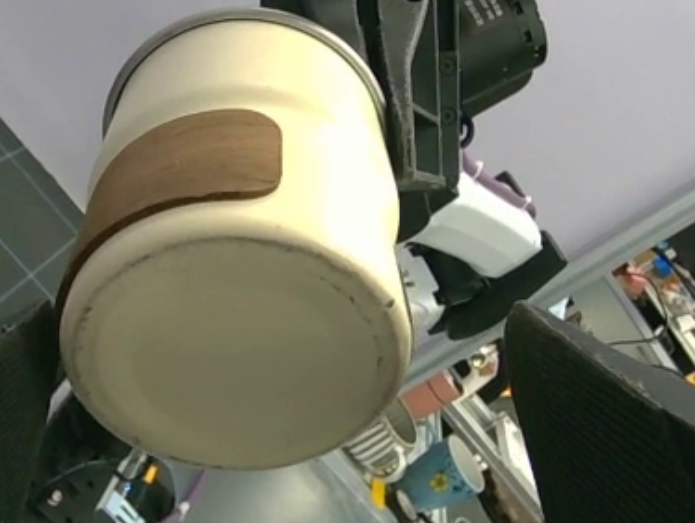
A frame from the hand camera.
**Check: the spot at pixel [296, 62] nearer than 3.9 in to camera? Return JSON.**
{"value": false}

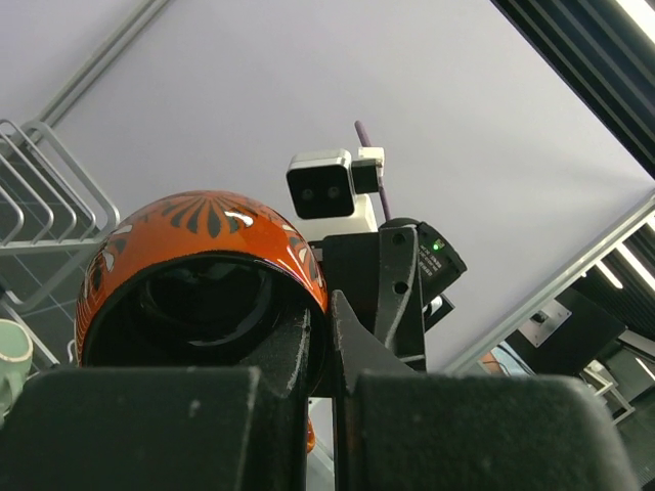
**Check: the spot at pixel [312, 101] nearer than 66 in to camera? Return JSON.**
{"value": true}

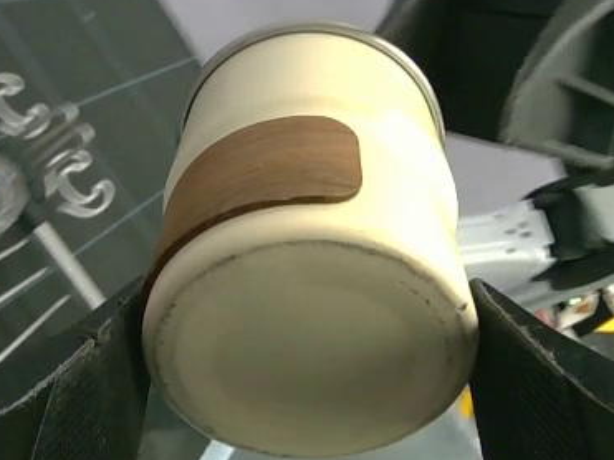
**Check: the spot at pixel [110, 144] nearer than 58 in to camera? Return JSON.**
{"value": true}

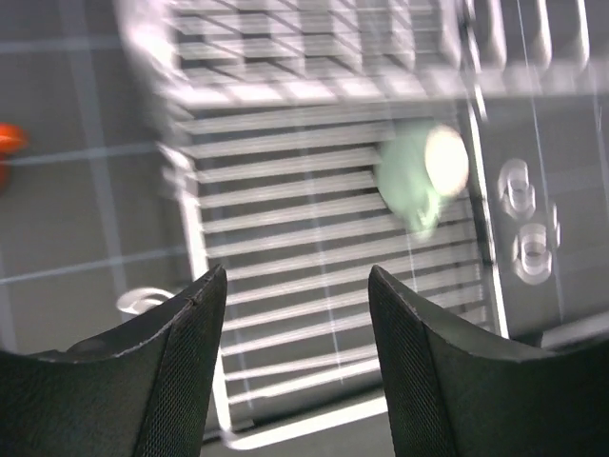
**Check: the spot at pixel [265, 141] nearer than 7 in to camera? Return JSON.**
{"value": false}

